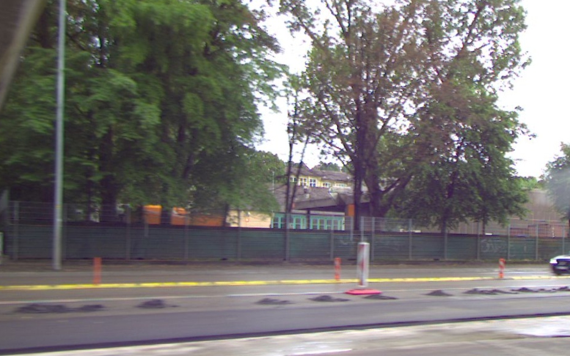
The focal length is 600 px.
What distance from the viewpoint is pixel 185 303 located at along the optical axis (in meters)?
11.8

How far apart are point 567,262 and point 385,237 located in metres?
11.5

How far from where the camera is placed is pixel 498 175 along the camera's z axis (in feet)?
113

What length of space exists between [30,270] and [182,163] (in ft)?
40.2

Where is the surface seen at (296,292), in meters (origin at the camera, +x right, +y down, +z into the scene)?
(0.28, 2.56, 13.79)

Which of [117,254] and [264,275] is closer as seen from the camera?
[264,275]

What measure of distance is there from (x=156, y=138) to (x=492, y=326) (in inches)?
689

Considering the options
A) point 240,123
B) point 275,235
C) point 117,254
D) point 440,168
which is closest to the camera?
point 240,123

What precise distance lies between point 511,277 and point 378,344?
13.4m

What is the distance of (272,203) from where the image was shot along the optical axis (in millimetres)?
26705

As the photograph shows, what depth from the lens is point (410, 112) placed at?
111 ft

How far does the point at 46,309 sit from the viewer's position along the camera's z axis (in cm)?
1051

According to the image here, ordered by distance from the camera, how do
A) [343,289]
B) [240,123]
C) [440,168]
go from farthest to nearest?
[440,168]
[240,123]
[343,289]

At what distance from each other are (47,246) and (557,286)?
1904 cm

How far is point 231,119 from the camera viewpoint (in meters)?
24.5

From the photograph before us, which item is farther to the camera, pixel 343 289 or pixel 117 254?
pixel 117 254

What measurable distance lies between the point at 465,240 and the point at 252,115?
52.6 feet

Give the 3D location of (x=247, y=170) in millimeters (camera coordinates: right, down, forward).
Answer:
(-1714, -331, 28339)

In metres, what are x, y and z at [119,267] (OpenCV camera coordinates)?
(-5.81, 3.06, 21.51)

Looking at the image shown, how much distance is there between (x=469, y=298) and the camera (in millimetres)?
12972

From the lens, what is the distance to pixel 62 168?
77.2 ft

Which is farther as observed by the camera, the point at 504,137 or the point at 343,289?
the point at 504,137

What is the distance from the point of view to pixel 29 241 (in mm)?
24336
